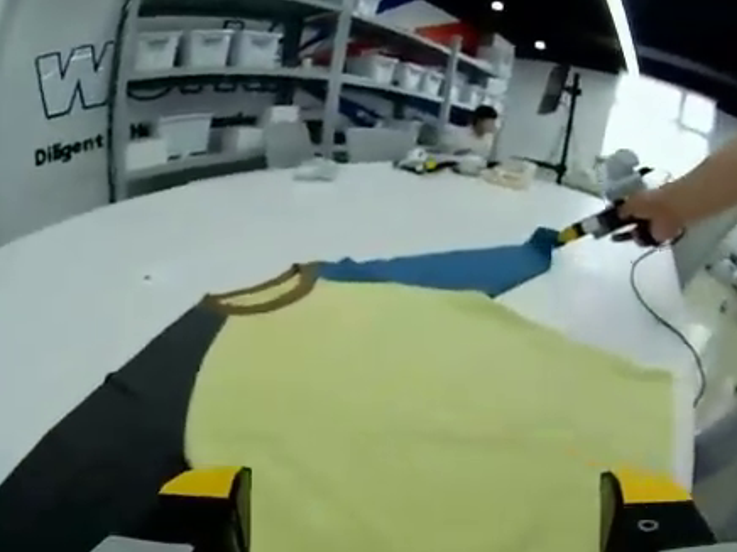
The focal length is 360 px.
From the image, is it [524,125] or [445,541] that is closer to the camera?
[445,541]

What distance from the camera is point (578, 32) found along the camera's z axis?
361.5cm

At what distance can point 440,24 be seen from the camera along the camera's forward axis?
12.436ft

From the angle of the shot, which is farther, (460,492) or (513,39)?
(513,39)

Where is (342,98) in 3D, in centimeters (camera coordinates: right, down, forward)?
(-31.0, -176.4, 326.8)

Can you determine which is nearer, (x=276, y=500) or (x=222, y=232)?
(x=276, y=500)

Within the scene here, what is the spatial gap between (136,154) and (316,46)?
195.1 centimetres

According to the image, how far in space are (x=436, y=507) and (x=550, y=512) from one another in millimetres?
70

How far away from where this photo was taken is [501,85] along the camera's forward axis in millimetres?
4360

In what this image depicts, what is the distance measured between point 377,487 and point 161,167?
2092mm

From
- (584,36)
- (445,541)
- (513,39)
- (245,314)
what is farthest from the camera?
(513,39)

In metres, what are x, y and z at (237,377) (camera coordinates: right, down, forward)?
(-0.102, 0.074, 0.254)

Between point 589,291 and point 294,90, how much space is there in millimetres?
3032

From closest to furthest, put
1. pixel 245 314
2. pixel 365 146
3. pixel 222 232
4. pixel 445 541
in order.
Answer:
pixel 445 541
pixel 245 314
pixel 222 232
pixel 365 146

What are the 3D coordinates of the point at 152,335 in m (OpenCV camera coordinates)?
(-0.209, 0.049, 0.297)

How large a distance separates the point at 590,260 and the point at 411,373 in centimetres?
49.9

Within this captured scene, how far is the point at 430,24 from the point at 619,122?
3.15 m

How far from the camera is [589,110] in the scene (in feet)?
14.46

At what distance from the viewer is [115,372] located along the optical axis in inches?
9.61

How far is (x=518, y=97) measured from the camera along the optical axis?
15.228 ft

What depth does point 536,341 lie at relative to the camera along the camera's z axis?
0.32m

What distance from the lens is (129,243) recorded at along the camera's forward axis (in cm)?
51.3

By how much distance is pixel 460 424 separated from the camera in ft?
0.74
